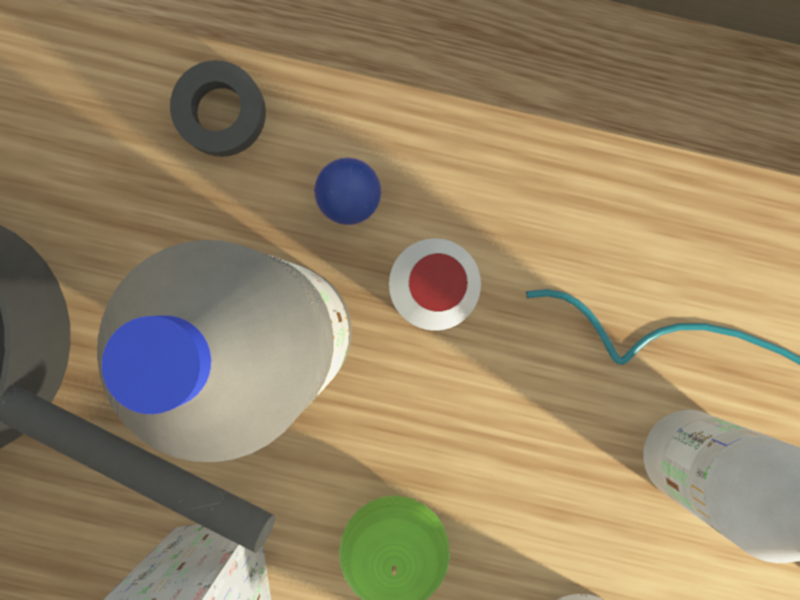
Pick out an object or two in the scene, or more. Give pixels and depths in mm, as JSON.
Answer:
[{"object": "ball", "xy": [347, 191], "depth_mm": 534}]

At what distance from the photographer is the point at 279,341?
0.32m

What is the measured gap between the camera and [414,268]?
0.44 m

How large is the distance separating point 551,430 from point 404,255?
0.18 metres

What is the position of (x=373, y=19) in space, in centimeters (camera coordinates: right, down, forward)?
(-3.7, -39.4, 122.1)

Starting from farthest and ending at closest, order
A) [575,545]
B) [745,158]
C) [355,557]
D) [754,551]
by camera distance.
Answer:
[745,158], [575,545], [355,557], [754,551]

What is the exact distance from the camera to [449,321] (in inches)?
18.65

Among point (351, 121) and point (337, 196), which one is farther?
point (351, 121)

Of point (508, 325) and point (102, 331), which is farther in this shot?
point (508, 325)

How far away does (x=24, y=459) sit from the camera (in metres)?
0.58

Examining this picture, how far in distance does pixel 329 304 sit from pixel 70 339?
0.23 meters

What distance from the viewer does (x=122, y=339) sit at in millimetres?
265

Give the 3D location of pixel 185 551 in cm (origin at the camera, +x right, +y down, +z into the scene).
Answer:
(-12.5, 14.7, 50.8)

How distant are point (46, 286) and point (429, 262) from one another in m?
0.27

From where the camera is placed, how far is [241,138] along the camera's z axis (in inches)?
21.95

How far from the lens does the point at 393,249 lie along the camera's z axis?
0.58m

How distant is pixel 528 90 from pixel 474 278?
31.96 inches

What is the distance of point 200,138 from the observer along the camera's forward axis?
0.56 meters
